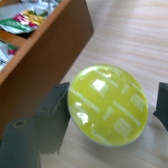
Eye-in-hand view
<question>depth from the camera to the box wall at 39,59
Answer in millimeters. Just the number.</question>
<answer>118</answer>
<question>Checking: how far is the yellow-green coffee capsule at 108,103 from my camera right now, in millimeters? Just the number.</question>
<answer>76</answer>
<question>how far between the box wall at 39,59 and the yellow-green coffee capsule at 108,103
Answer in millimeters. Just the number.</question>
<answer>68</answer>
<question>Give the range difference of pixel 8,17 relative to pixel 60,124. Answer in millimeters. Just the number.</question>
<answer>70</answer>
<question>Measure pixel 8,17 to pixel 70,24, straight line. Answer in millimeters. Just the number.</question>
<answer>61</answer>
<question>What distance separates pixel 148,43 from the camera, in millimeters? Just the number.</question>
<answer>143</answer>
